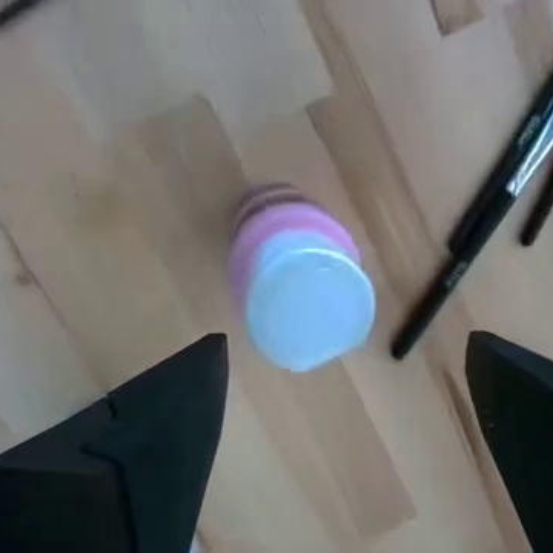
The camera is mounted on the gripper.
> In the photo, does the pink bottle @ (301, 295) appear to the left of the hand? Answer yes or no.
yes
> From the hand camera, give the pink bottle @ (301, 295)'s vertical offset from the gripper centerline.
up by 0.7 inches
